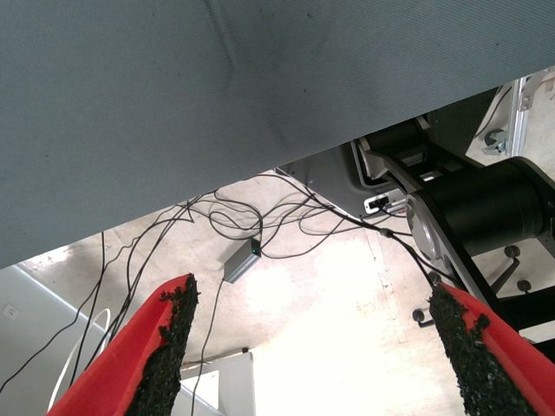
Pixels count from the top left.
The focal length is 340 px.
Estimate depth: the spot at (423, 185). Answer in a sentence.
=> The estimated depth of the spot at (423, 185) from the camera is 558 mm.
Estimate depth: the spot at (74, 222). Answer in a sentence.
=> The estimated depth of the spot at (74, 222) from the camera is 228 mm.
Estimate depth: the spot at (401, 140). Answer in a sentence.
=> The estimated depth of the spot at (401, 140) from the camera is 807 mm.
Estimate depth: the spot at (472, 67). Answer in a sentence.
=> The estimated depth of the spot at (472, 67) from the camera is 199 mm.
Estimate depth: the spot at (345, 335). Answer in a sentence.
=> The estimated depth of the spot at (345, 335) from the camera is 2020 mm.
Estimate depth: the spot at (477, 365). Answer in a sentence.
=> The estimated depth of the spot at (477, 365) from the camera is 74 mm.
